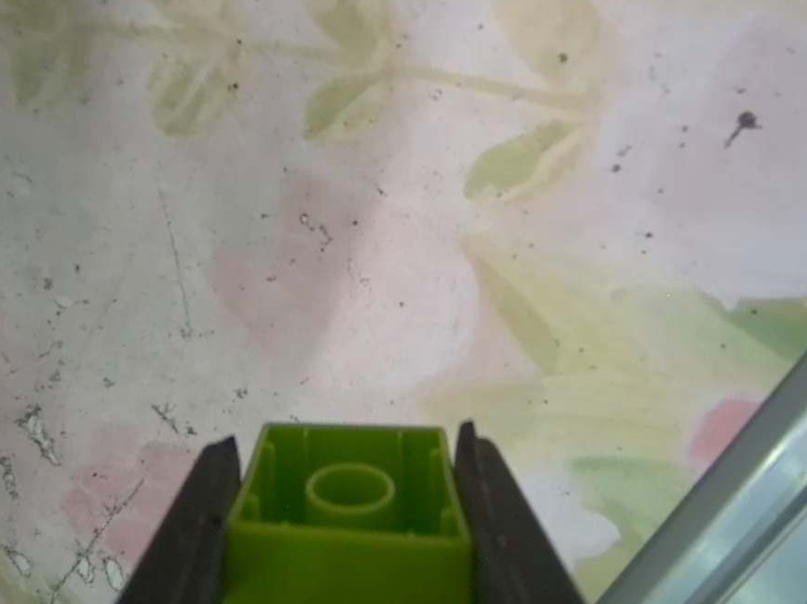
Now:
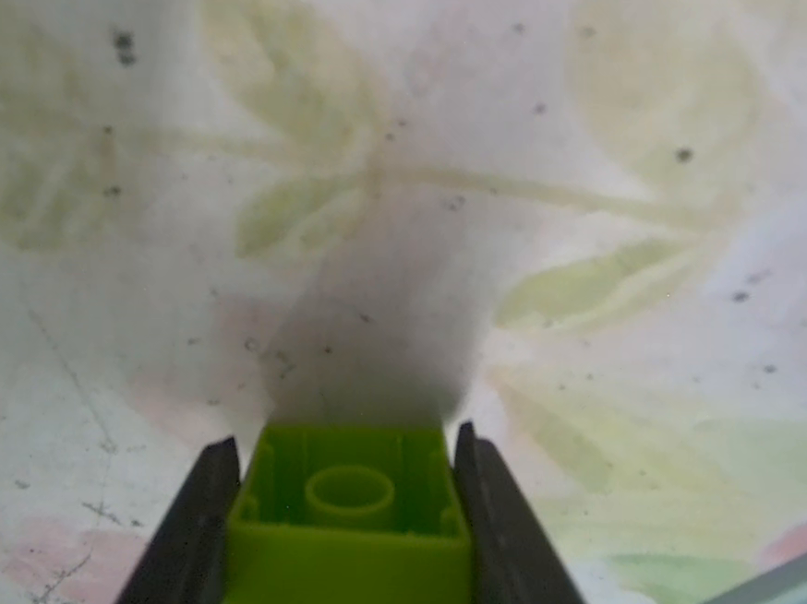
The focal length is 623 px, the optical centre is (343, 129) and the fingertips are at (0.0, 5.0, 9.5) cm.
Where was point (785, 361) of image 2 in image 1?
[656, 226]
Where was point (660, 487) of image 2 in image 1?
[597, 367]
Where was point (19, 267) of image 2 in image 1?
[162, 149]
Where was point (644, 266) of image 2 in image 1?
[553, 143]
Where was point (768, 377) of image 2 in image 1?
[649, 243]
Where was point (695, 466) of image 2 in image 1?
[618, 341]
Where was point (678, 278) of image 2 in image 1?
[575, 153]
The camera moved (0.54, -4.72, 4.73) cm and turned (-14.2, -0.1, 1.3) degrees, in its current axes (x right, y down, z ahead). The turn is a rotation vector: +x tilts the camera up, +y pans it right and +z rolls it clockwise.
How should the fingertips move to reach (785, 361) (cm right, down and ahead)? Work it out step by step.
In image 1: (656, 226)
Lens distortion: small
With the camera's turn undone = (656, 226) rotated by (14.2, 0.1, -1.3) degrees = (656, 64)
Disparity in y = 64 - 361 = -297 px
Pixels from centre = 64 - 129 = -65 px
Depth = (focal length · move down - pixels from centre · move ahead) / disparity = (623 · (-4.72) - (-65) · 4.73) / (-297) = (-2940.56 - (-307.45)) / (-297) = -2633.11 / (-297) = 8.9 cm
Right of the camera ≈ 6.3 cm
Down from the camera ≈ 3.1 cm
Offset = (right, down, depth) - fingertips = (6.3, 3.1, 8.9) - (0.0, 5.0, 9.5) = (6.3, -1.9, -0.6) cm
Between the fingers? no
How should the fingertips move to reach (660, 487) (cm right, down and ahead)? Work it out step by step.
In image 1: (597, 367)
Lens distortion: small
With the camera's turn undone = (597, 367) rotated by (14.2, 0.1, -1.3) degrees = (587, 197)
Disparity in y = 197 - 487 = -290 px
Pixels from centre = 197 - 129 = 68 px
Depth = (focal length · move down - pixels from centre · move ahead) / disparity = (623 · (-4.72) - 68 · 4.73) / (-290) = (-2940.56 - 321.64) / (-290) = -3262.2 / (-290) = 11.2 cm
Right of the camera ≈ 5.7 cm
Down from the camera ≈ 6.1 cm
Offset = (right, down, depth) - fingertips = (5.7, 6.1, 11.2) - (0.0, 5.0, 9.5) = (5.7, 1.1, 1.7) cm
Between the fingers? no
